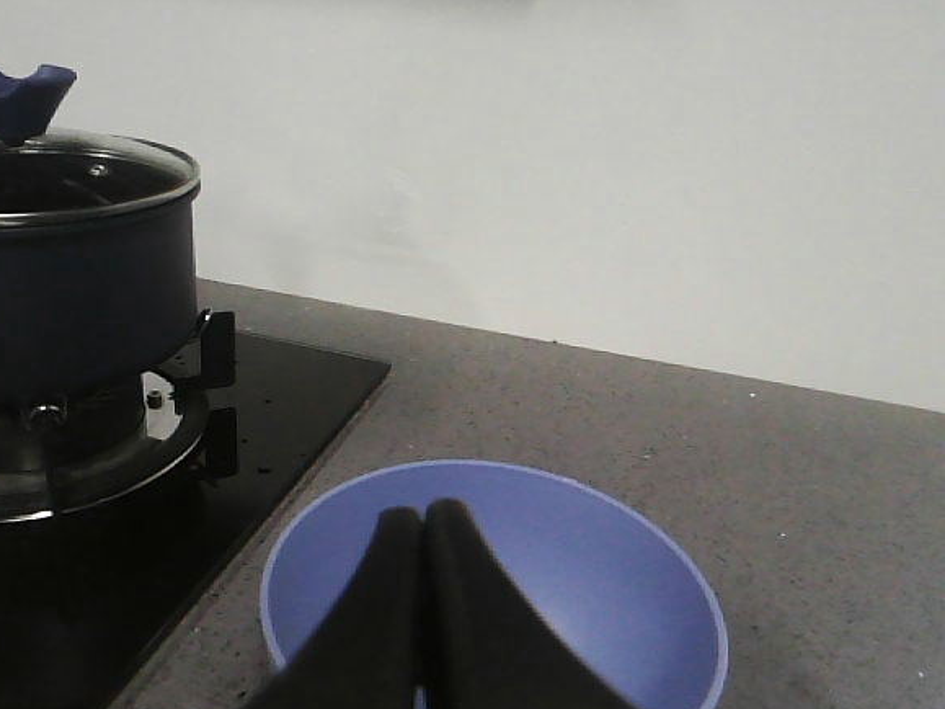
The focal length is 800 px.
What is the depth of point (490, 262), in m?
0.63
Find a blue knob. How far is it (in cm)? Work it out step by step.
Location: (0, 93)
Opposite edges: (1, 141), (3, 74)
Apparent size = √((3 - 1)² + (141 - 74)²) = 67 px
Real size ≈ 3.1 cm
Distance from the camera = focal length · real size / apparent size = 800 · 3.1 / 67 = 37.0 cm
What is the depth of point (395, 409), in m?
0.52
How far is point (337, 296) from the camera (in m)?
0.68
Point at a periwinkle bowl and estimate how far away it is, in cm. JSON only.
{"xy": [604, 608], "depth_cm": 30.7}
